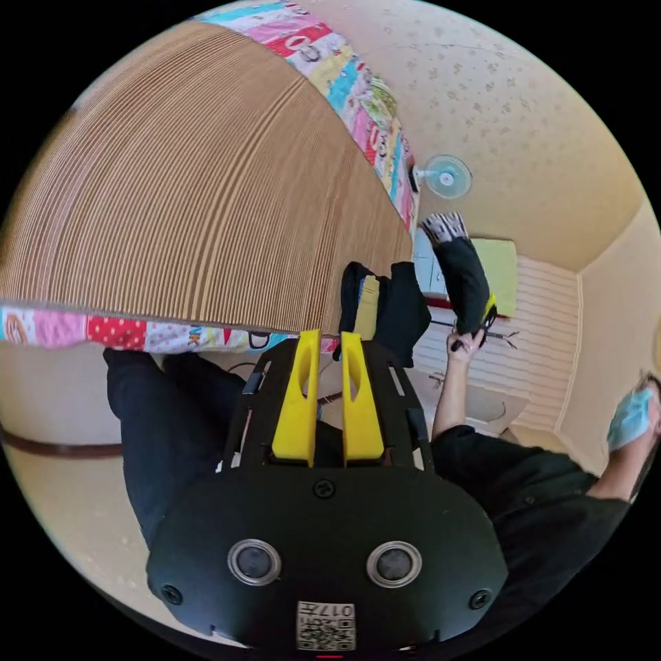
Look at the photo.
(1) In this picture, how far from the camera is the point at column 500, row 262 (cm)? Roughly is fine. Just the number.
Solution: 177
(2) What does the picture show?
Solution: A fisheye view of a room with a striped brown mat on a bed with colorful edges, a person in black wearing a blue face mask, some black cloth items and a fan.
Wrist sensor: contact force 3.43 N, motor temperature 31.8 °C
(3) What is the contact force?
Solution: The contact force is 3.43 N.
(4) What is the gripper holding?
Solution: Nothing clearly held
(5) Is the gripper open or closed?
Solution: Open, with a gap between the fingers
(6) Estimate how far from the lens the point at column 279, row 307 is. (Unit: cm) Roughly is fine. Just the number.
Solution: 46
